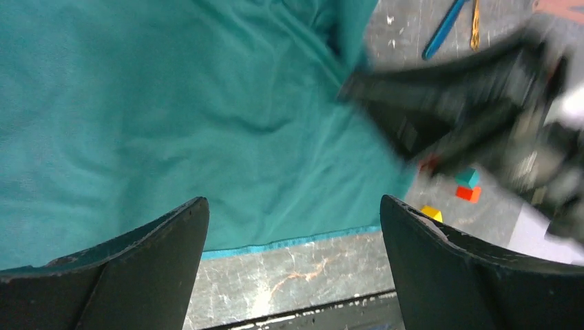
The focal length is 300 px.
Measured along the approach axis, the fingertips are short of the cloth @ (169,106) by 3.8 in.
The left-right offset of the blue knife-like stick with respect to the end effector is 7.6 in right.
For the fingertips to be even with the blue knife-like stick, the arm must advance 11.5 in.
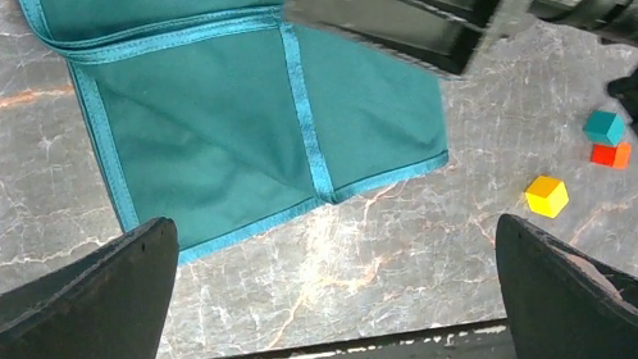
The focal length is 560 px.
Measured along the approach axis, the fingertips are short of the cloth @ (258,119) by 6.1 in.
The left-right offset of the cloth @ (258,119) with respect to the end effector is 1.9 in left.
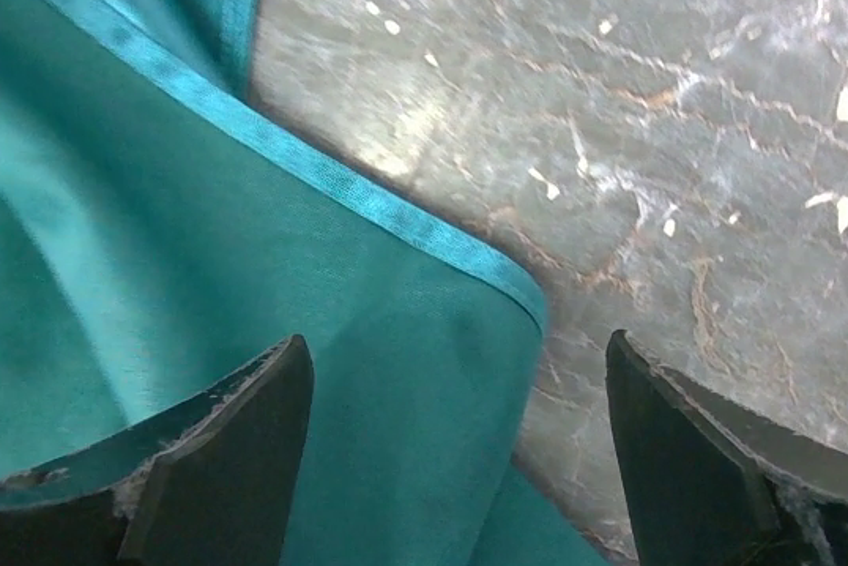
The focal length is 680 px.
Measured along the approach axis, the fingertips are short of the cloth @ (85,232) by 1.5 in.
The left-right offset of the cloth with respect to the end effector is 3.8 in left.
